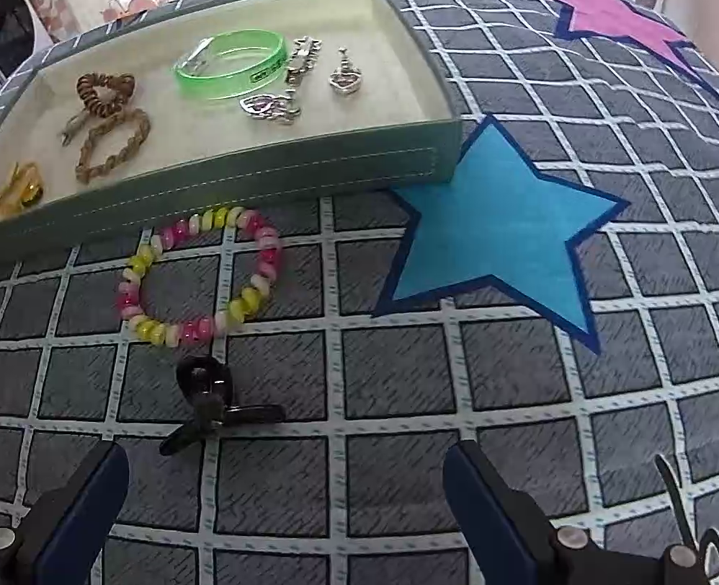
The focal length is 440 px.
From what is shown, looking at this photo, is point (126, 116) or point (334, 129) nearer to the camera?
point (334, 129)

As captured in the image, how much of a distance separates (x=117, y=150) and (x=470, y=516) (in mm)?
257

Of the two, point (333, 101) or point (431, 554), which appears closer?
point (431, 554)

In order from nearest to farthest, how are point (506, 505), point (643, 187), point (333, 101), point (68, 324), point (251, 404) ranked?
point (506, 505), point (251, 404), point (68, 324), point (643, 187), point (333, 101)

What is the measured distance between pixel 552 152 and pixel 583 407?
0.132 metres

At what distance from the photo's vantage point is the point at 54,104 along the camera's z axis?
0.281m

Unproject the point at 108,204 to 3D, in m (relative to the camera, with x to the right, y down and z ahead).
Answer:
(-0.110, -0.042, 0.173)

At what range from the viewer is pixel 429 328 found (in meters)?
0.159

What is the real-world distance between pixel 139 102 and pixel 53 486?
0.244m

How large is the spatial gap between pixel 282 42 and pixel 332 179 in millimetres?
134

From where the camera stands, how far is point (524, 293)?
0.165 meters

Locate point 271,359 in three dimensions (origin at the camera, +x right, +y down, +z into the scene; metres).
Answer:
(-0.032, 0.024, 0.156)

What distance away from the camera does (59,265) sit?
188 mm

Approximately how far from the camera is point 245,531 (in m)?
0.123

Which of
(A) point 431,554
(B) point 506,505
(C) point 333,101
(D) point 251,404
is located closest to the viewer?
(B) point 506,505

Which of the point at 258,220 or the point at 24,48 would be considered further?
the point at 24,48

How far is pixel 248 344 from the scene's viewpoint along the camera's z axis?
15.9 cm

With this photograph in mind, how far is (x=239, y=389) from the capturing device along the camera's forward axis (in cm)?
15.0

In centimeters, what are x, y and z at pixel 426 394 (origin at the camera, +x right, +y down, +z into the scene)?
(2.3, 3.4, 14.6)

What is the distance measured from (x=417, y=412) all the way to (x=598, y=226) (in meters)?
0.122

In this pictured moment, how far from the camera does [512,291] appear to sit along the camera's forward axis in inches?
6.54

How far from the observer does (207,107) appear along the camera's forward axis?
0.788 feet

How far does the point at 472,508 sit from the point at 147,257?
0.160 m
